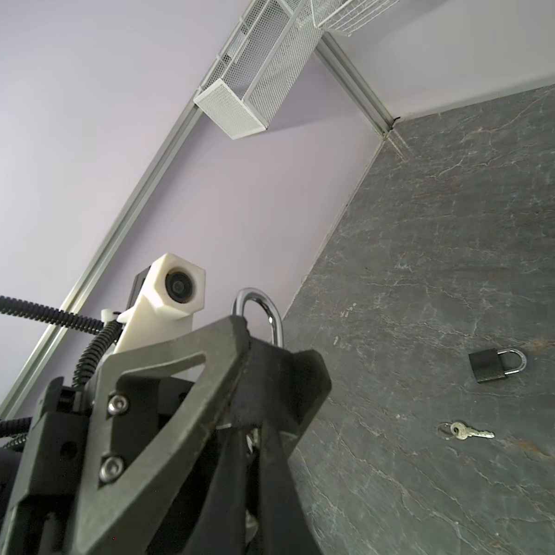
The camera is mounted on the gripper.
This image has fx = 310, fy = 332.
Hey, can you tell whether the small key at (462,430) is left or right of the gripper in this picture?
Right.
Quick check: is the hand left or right of the dark padlock at (486,363) in the frame?
Left.
